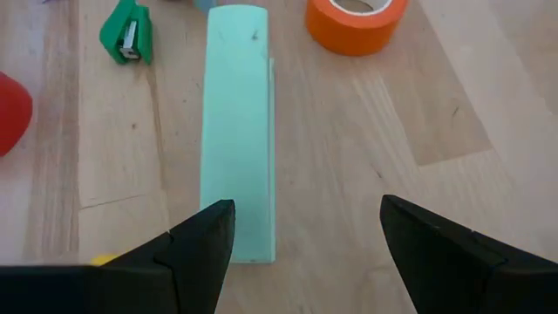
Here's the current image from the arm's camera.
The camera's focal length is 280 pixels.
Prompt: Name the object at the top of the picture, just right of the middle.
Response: an orange roll of tape

Prompt: Work out how far pixel (356, 50) is from the camera's viewpoint.
Response: 177 mm

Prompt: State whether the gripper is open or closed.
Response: The gripper is open.

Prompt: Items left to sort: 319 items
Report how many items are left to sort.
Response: 319 items

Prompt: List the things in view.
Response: mint-green long object, orange tape roll, small green object, red rounded object, bit of something yellow, bit of something blue, black gripper fingers, wooden surface

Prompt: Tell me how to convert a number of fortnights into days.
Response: Multiply the number of fortnights by 14 to get days.

